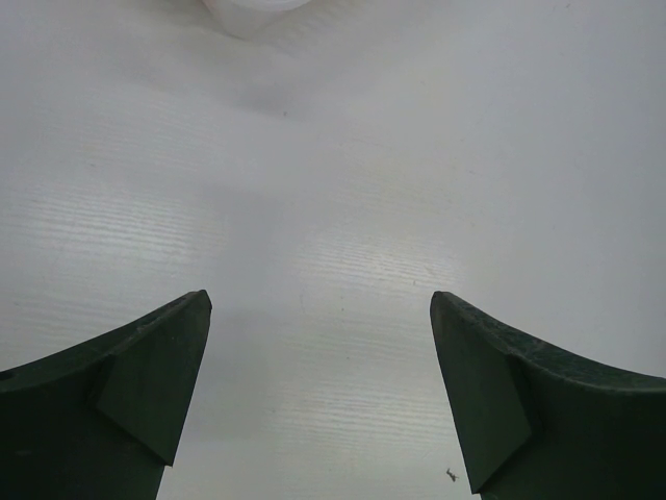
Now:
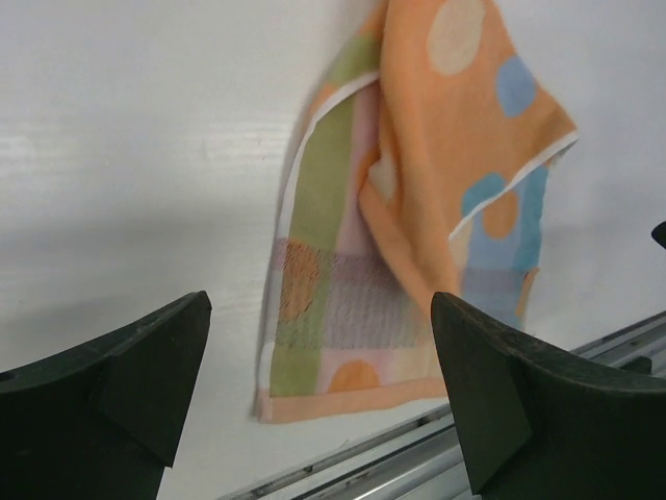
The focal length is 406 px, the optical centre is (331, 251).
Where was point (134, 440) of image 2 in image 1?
on the gripper
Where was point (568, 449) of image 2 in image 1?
on the gripper
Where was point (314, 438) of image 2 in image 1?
out of view
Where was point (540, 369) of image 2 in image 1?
on the gripper
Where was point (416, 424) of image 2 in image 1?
out of view
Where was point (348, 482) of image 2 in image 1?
out of view
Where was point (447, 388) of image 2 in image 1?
on the gripper
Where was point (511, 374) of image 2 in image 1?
on the gripper
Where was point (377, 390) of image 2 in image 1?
out of view
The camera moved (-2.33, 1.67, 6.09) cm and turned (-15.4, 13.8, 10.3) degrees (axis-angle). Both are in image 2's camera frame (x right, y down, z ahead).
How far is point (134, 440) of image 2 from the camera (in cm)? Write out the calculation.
Same point in image 1: it moves with the camera, so can't triangulate
Estimated depth ≈ 9.4 cm
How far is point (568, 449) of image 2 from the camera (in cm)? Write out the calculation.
Same point in image 1: it moves with the camera, so can't triangulate
Estimated depth ≈ 6.3 cm
